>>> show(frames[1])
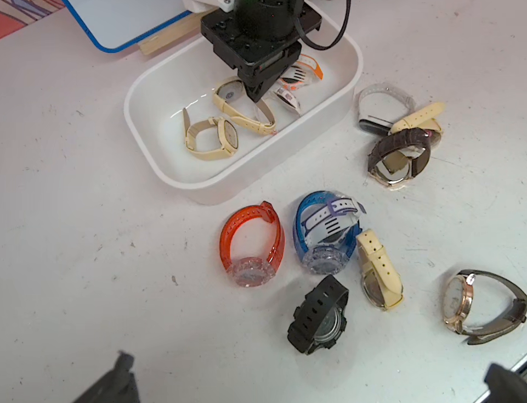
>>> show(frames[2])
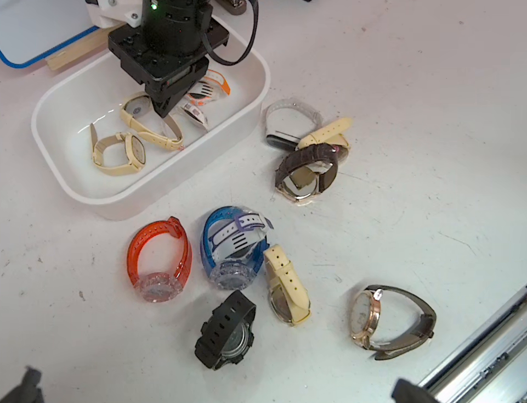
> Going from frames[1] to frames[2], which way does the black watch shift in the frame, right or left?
left
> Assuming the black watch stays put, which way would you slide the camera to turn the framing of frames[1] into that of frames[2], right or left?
right
